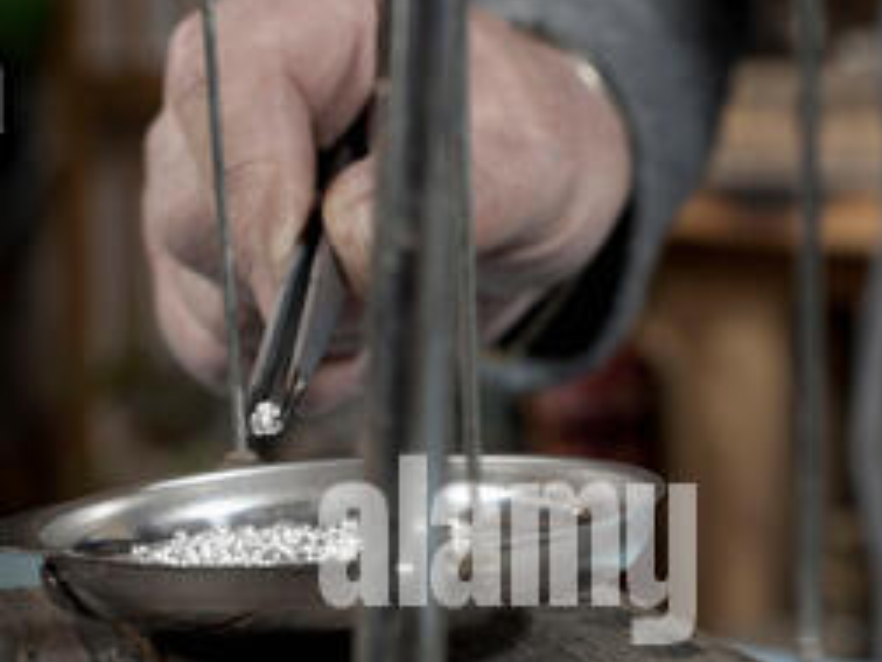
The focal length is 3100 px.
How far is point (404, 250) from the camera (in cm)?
51.0
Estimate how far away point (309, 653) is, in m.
0.63
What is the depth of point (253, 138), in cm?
74.5
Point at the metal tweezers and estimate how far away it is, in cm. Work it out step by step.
Location: (306, 309)
Endpoints: (271, 439), (362, 120)
Size in pixels = √((362 - 271)² + (439 - 120)²) = 332 px
Real size ≈ 7.0 cm
Depth = focal length · real size / size in pixels = 3100 · 7.0 / 332 = 65.4 cm
